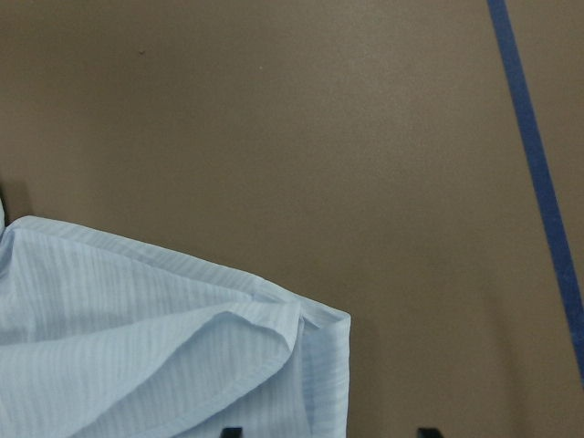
Camera distance of the spot at pixel (213,276) (centimeters)?
Around 23.4 cm.

Hey, which is nearer the camera, the spot at pixel (234,42) or the spot at pixel (457,335)?
the spot at pixel (457,335)

Report the point-to-point distance between the spot at pixel (254,85) and the spot at pixel (213,276). In centimeters, please.
I'd say 11.6 cm.

Along the viewing direction, how far away is the spot at pixel (115,199) (centimeters)?
24.9 cm from the camera.

